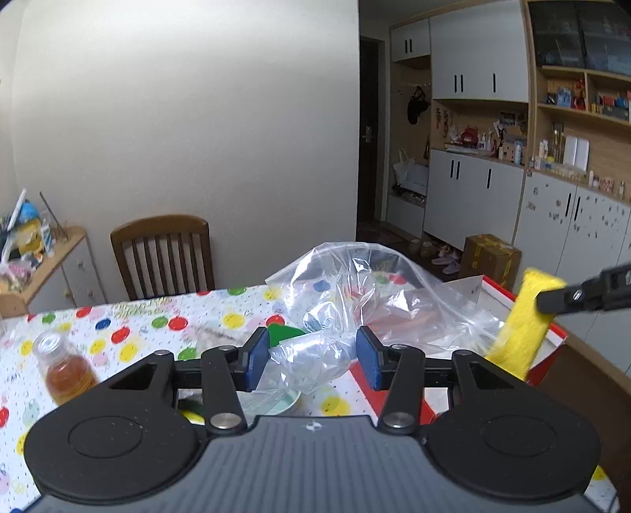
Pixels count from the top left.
For this image, determine the depth of the point at (347,31). A rough figure will do. Use a full sentence.
The camera is separated from the point at (347,31) by 1016 mm.
What's the distance between the dotted cloth at pixel (118,332) and the point at (293,53)? A rough figure will do. Use a full sentence. Answer none if you can't see it.
The direct distance between the dotted cloth at pixel (118,332) and the point at (293,53) works out to 1171 mm.
How far into the scene is the wooden chair, counting from the camera? A rough figure will do. Use a full sentence. Answer none if you can't see it.
The range from the camera to the wooden chair is 1135 mm.
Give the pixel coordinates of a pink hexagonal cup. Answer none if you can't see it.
none
Of the sponge and the point at (206,269), is the latter farther from the camera? (Y/N)
Answer none if you can't see it.
Y
